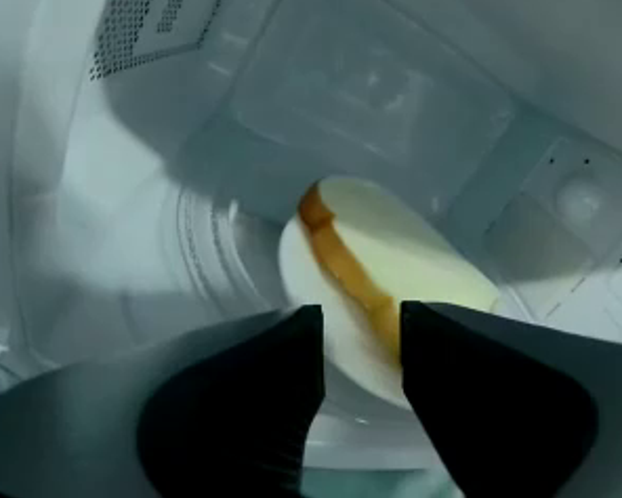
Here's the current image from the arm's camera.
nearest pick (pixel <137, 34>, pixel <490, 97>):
pixel <137, 34>
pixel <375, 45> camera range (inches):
9.5
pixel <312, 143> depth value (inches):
11.7
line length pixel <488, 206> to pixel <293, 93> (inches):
8.8
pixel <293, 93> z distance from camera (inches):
10.6
